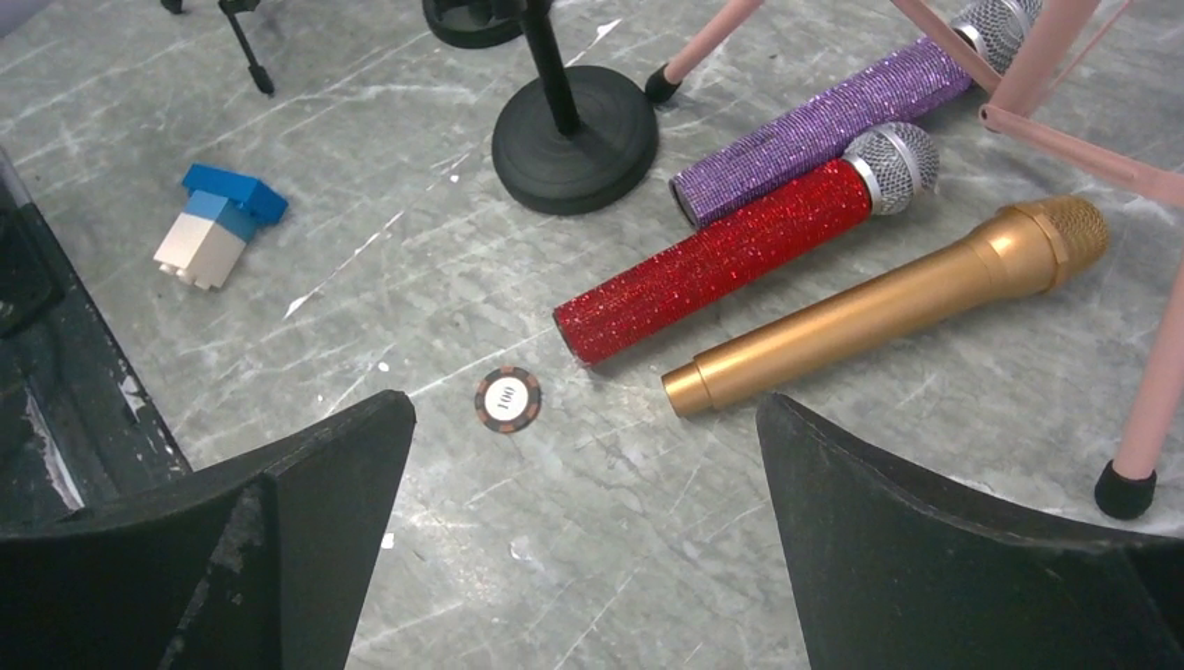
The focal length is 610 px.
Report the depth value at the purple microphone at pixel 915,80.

Around 35.0 cm.

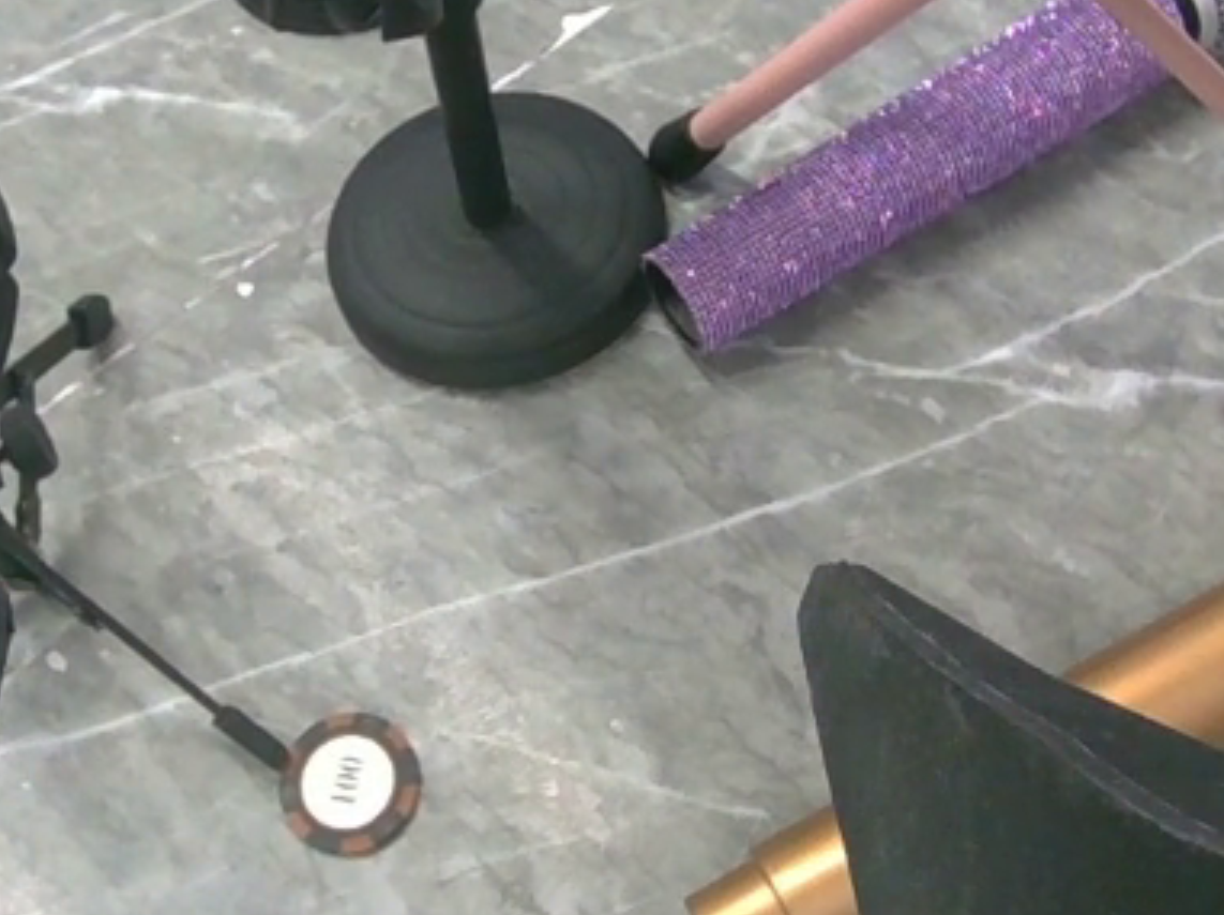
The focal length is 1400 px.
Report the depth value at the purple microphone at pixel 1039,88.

Around 42.8 cm.

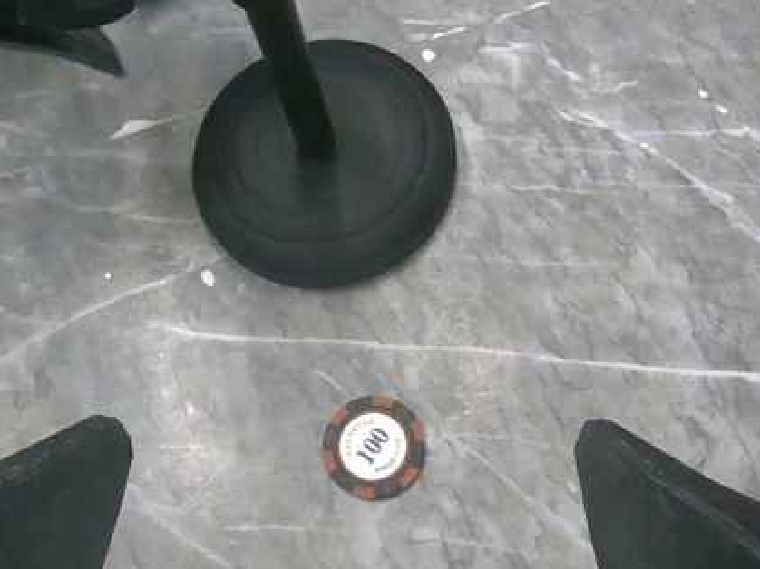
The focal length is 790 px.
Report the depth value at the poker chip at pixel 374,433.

Around 30.7 cm.

